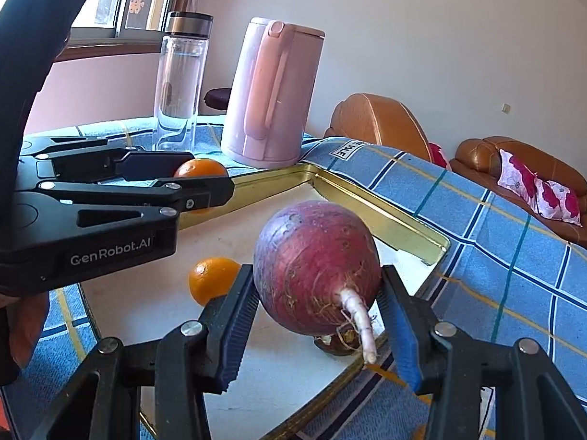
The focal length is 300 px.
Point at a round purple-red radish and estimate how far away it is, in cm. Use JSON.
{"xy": [317, 266], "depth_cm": 9.1}
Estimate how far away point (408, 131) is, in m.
1.303
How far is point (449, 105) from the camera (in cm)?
239.0
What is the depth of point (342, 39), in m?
2.196
